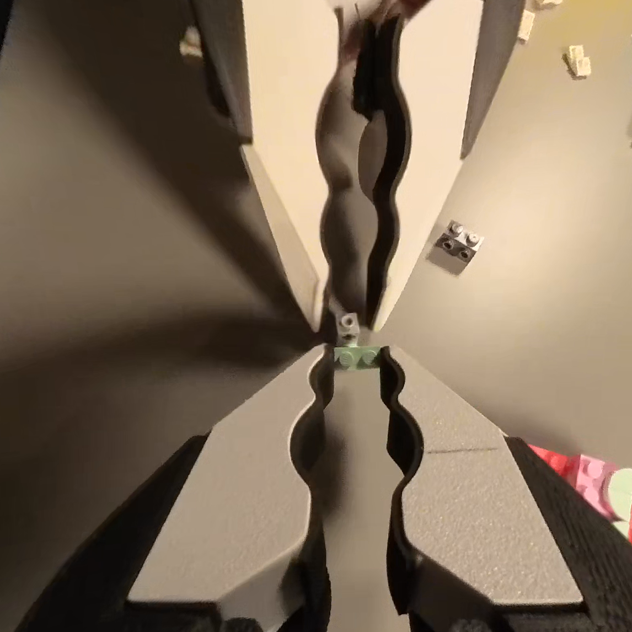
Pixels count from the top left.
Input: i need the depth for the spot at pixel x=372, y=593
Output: 134 mm.
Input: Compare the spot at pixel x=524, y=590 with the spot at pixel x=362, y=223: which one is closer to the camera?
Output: The spot at pixel x=524, y=590.
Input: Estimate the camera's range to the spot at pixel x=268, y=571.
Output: 63 mm.
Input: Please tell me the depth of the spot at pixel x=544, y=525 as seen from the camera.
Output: 67 mm.
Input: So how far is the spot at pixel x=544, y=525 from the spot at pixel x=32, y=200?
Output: 205 mm.
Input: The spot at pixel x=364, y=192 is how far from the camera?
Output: 196 mm.
